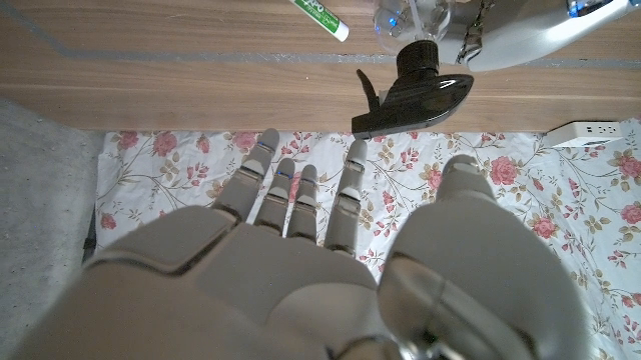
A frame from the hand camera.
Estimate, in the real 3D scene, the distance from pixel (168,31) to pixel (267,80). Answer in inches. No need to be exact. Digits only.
6

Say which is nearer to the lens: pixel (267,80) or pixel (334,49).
pixel (334,49)

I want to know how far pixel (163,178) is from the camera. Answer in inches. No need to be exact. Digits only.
22

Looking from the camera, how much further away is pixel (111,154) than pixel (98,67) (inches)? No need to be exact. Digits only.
8

